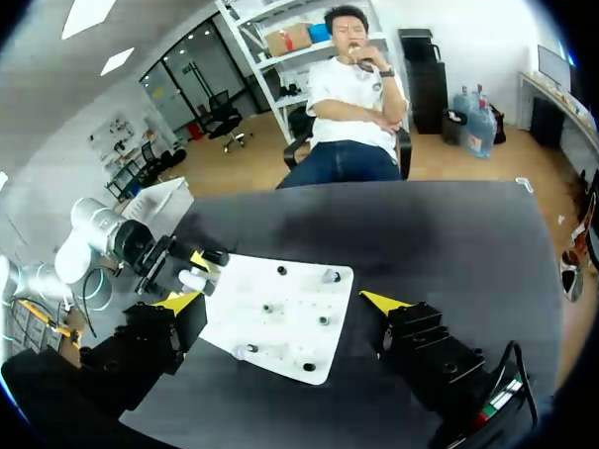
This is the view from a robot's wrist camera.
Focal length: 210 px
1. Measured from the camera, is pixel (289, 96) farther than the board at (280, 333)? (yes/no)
yes
